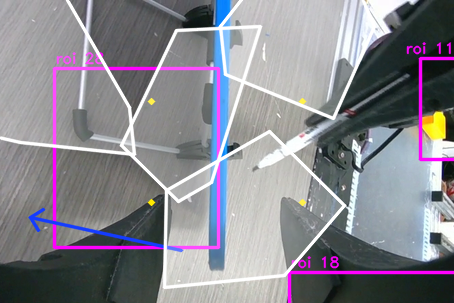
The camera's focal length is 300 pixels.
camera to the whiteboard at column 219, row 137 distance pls approx. 10.7 cm
